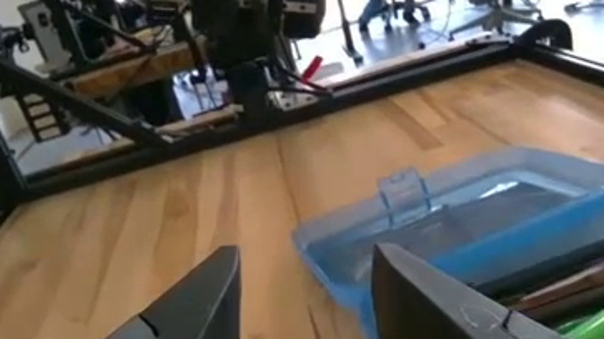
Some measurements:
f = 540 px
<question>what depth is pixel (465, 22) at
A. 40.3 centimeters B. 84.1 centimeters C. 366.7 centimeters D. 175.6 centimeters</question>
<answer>C</answer>
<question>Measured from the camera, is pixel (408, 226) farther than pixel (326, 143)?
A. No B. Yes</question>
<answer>A</answer>
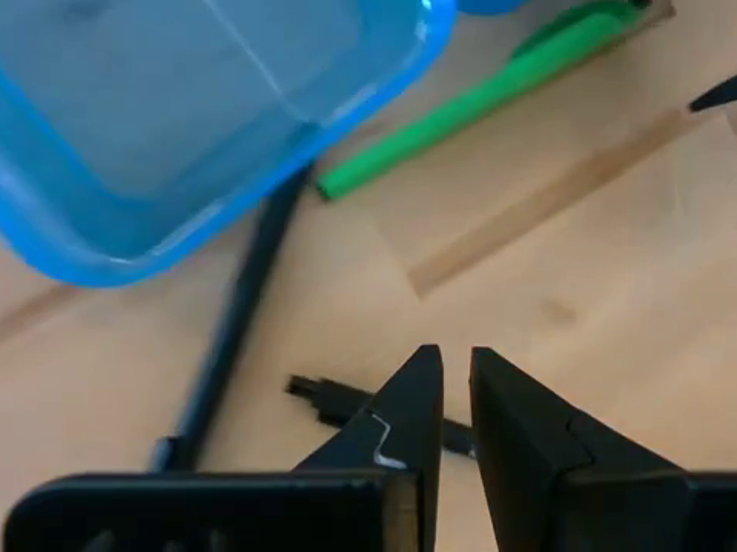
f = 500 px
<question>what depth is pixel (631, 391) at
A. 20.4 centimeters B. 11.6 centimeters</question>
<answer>A</answer>
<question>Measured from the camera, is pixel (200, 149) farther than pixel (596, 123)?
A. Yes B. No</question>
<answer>B</answer>
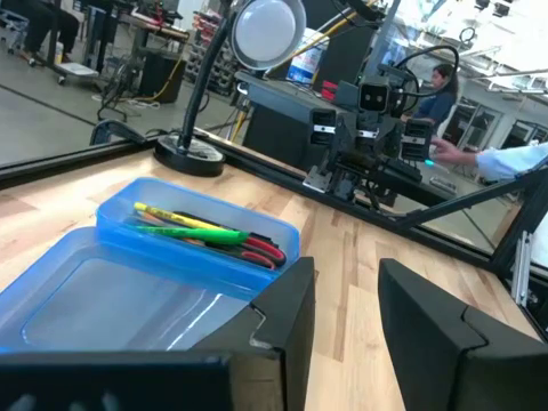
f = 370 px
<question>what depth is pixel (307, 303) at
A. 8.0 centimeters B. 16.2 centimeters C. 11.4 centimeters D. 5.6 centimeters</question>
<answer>A</answer>
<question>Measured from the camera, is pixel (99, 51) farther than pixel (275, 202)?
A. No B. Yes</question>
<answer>B</answer>
